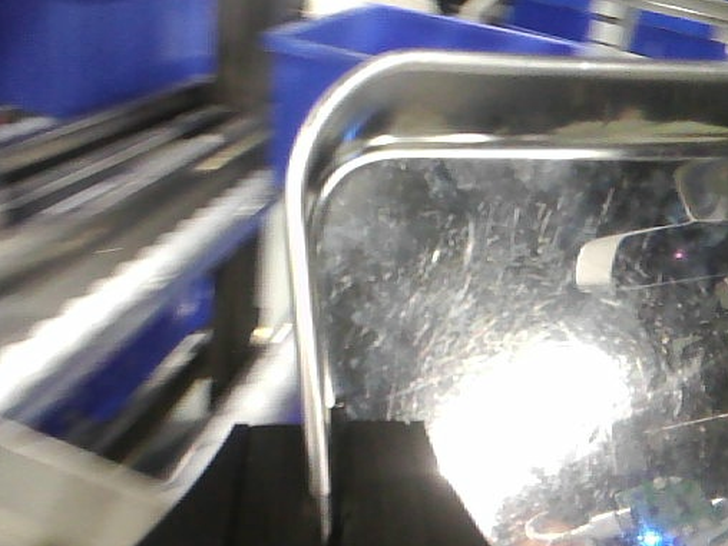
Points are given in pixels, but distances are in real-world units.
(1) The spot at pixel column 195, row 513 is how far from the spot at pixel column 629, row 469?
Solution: Around 12.6 cm
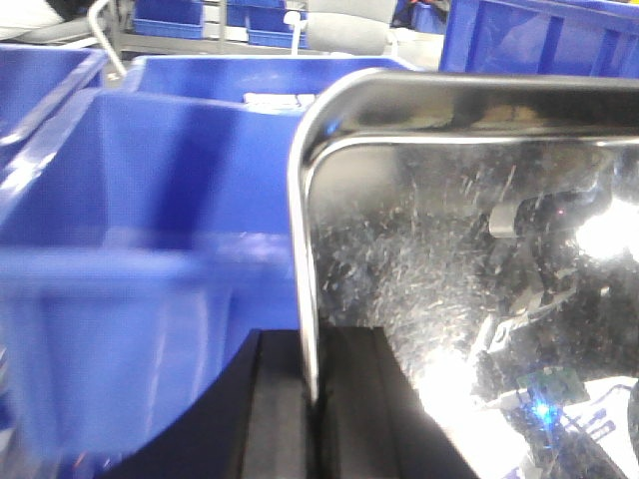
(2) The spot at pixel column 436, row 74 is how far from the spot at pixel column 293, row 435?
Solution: Around 12.8 cm
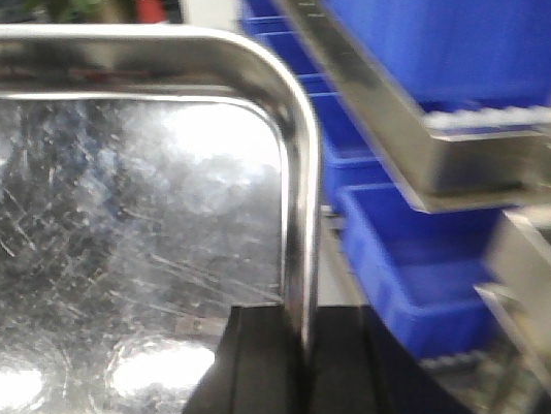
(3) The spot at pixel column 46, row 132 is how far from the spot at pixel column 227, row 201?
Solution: Around 6.6 cm
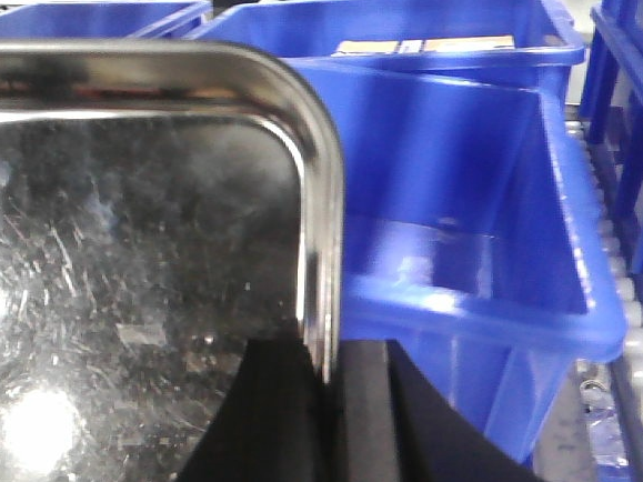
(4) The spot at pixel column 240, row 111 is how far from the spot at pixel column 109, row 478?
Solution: Around 10.8 cm
